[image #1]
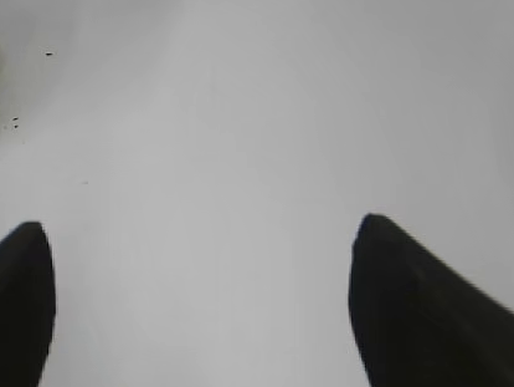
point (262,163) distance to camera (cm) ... 39
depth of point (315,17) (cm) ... 46
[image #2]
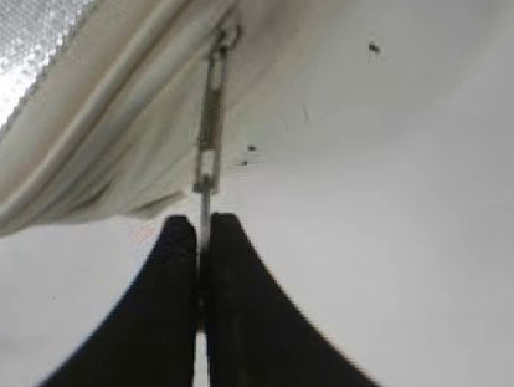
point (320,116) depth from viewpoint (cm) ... 23
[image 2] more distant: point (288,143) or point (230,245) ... point (288,143)
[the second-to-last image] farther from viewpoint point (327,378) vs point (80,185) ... point (80,185)
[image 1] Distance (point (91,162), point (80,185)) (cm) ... 2
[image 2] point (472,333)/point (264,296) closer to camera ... point (264,296)
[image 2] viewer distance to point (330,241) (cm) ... 24
